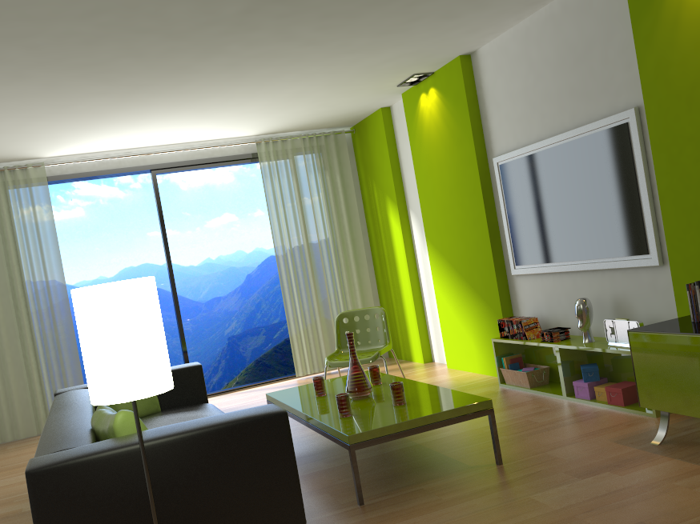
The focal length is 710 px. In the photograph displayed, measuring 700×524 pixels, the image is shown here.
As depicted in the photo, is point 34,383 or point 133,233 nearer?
point 34,383

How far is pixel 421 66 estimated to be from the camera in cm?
585

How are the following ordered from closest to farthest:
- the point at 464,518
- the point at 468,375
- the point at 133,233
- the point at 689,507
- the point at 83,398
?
the point at 689,507, the point at 464,518, the point at 83,398, the point at 468,375, the point at 133,233

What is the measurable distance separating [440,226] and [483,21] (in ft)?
6.61

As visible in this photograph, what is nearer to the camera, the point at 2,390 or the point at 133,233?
the point at 2,390

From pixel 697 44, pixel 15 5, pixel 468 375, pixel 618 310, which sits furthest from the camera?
pixel 468 375

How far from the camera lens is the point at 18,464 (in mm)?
5597

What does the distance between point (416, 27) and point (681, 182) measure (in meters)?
1.99

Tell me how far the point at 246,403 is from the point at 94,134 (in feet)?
9.18

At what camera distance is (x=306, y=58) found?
5043 millimetres

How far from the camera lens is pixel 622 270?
4547 millimetres

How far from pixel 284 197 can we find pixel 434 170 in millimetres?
1919

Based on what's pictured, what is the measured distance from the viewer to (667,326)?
3.62 meters

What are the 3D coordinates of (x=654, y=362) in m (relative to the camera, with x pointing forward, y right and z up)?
(3.56, 1.51, -0.50)

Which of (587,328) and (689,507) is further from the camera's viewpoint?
(587,328)

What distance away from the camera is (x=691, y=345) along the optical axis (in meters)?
3.33

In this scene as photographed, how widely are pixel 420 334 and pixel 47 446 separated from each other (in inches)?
186

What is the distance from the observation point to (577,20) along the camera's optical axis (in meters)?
4.58

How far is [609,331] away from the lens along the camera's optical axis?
449 cm

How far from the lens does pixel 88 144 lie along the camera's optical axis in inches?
257

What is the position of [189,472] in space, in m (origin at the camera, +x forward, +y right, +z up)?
(2.71, -0.62, -0.82)

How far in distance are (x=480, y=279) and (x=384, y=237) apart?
190 centimetres

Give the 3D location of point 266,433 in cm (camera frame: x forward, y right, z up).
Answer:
(284, -34, -69)
